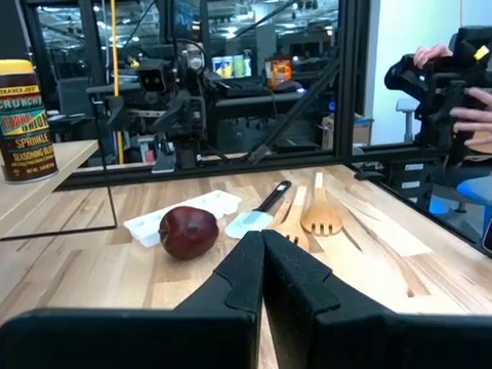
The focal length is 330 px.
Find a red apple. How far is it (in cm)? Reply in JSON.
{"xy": [189, 231], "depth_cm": 42.7}
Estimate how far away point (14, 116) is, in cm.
31.8
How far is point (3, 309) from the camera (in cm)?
39.5
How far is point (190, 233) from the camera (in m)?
0.427
